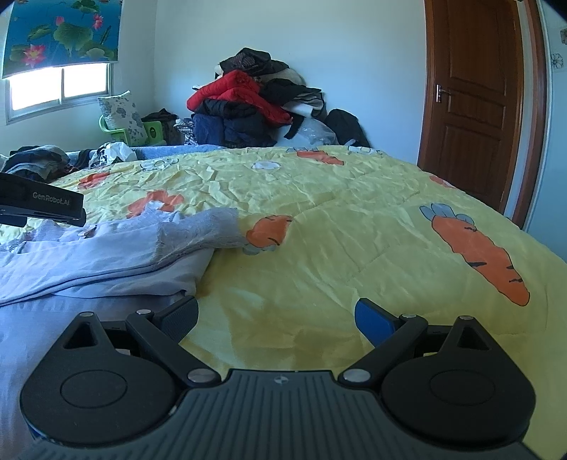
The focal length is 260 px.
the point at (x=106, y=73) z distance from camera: 1.77 metres
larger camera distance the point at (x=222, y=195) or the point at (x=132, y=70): the point at (x=132, y=70)
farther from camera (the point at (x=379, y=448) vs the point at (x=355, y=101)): the point at (x=355, y=101)
